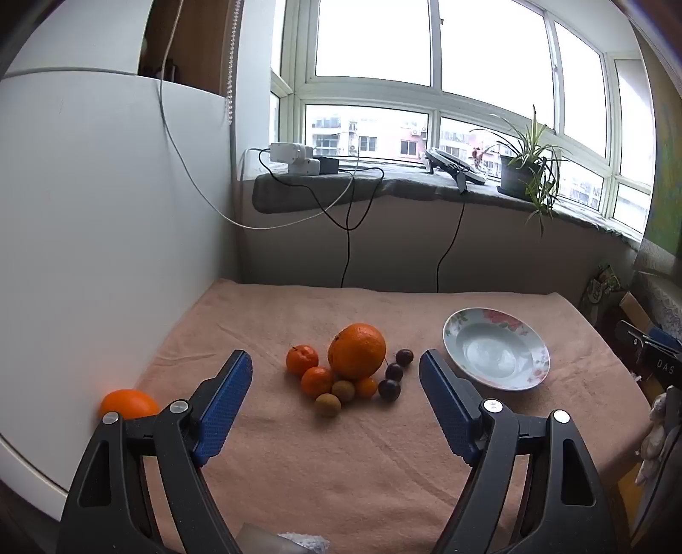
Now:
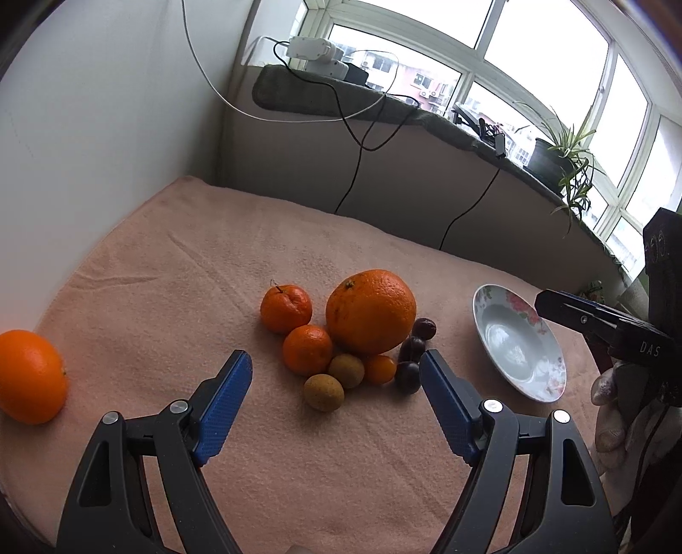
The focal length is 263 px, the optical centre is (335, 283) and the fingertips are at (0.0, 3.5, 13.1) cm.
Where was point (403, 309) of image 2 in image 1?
[371, 345]
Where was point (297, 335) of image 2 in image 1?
[308, 373]
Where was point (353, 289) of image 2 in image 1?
[339, 340]
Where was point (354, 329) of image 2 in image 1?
[342, 364]
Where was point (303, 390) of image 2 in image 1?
[315, 405]
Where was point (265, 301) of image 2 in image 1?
[287, 357]
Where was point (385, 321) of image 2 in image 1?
[360, 356]
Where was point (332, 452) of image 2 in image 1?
[336, 441]
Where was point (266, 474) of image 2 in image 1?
[295, 455]
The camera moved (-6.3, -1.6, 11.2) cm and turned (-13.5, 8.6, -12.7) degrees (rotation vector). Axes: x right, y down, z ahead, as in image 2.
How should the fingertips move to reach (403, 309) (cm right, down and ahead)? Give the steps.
Same point in image 1: (371, 345)
Lens distortion: small
Without the rotation = (371, 345) rotated by (13.5, -8.6, 12.7) degrees = (324, 284)
Parallax in x = 324 − 403 = -79 px
Pixels from centre = 324 − 335 = -11 px
Depth = (focal length × move right − pixels from centre × move ahead) ÷ parallax = (263 × (-6.3) − (-11) × 11.2) ÷ (-79) = (-1656.9 − (-123.2)) ÷ (-79) = -1533.7 ÷ (-79) = 19.4 cm
Right of the camera ≈ 5.2 cm
Down from the camera ≈ 2.0 cm
From the fingertips = (right, down, depth) − fingertips = (5.2, 2.0, 19.4) − (0.0, 3.5, 13.1) = (5.2, -1.5, 6.3) cm
Between the fingers? no
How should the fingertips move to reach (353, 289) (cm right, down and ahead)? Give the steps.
Same point in image 1: (339, 340)
Lens distortion: small
Without the rotation = (339, 340) rotated by (13.5, -8.6, 12.7) degrees = (294, 273)
Parallax in x = 294 − 353 = -59 px
Pixels from centre = 294 − 335 = -41 px
Depth = (focal length × move right − pixels from centre × move ahead) ÷ parallax = (263 × (-6.3) − (-41) × 11.2) ÷ (-59) = (-1656.9 − (-459.2)) ÷ (-59) = -1197.7 ÷ (-59) = 20.3 cm
Right of the camera = (x − centre x) × depth ÷ focal length = (353 − 335) × 20.3 ÷ 263 = 1.4 cm
Down from the camera = (y − centre y) × depth ÷ focal length = (289 − 283) × 20.3 ÷ 263 = 0.5 cm
From the fingertips = (right, down, depth) − fingertips = (1.4, 0.5, 20.3) − (0.0, 3.5, 13.1) = (1.4, -3.0, 7.2) cm
Between the fingers? no
